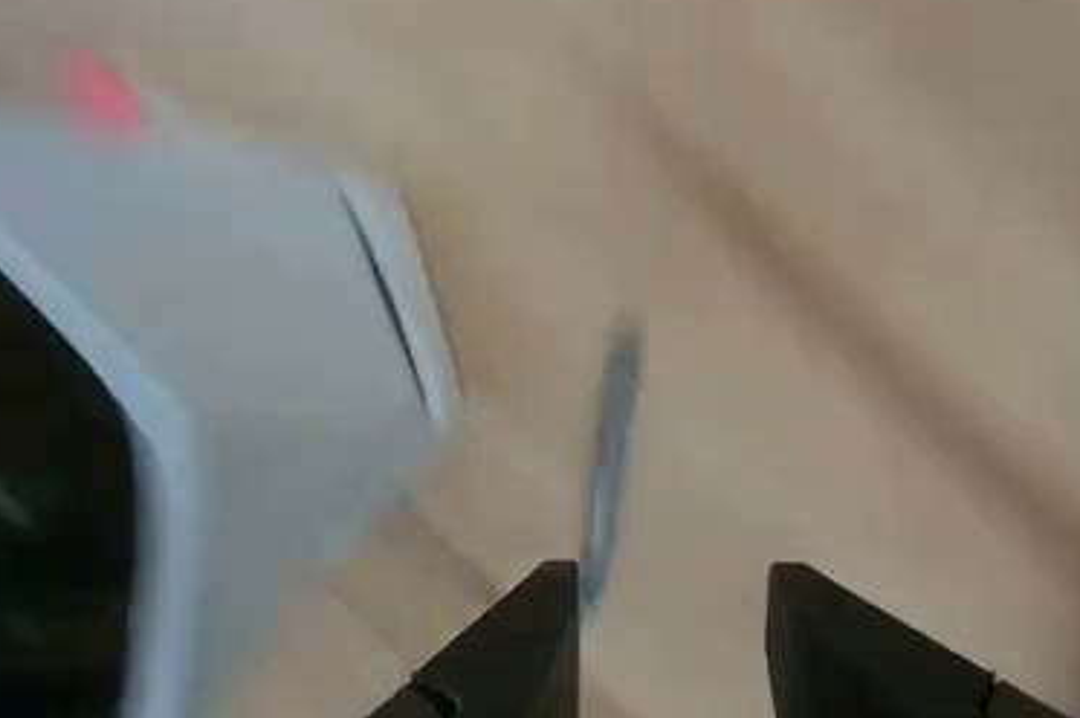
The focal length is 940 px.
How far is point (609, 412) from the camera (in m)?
0.270
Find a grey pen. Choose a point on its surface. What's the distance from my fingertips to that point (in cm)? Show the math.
Where the fingertips would meet: pixel (684, 595), depth: about 10.9 cm
Grey pen: pixel (623, 334), depth: about 26.2 cm
Ahead = object depth - fingertip depth = 26.2 - 10.9 = 15.3 cm
Right of the fingertips: about -0.2 cm
Down from the fingertips: about -4.6 cm
Straight-line distance = sqrt(ahead^2 + right^2 + down^2) = sqrt(15.3^2 + (-0.2)^2 + (-4.6)^2) = 16.0 cm
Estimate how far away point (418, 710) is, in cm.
6.9
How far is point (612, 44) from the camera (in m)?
0.240
